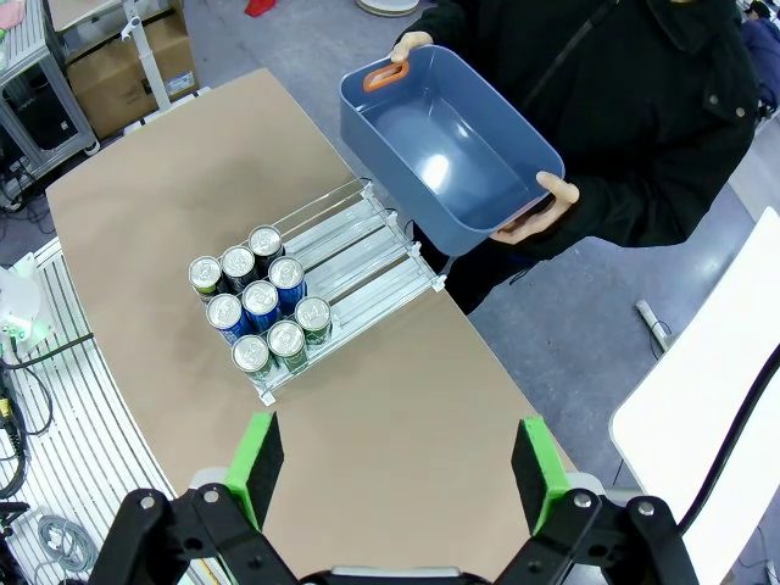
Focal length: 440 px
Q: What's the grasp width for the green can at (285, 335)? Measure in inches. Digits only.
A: 1.8
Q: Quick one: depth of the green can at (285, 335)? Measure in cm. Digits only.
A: 59.4
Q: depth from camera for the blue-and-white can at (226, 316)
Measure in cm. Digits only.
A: 58.9
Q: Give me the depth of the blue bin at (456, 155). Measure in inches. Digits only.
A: 24.1
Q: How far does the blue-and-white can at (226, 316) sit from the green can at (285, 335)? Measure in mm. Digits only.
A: 91
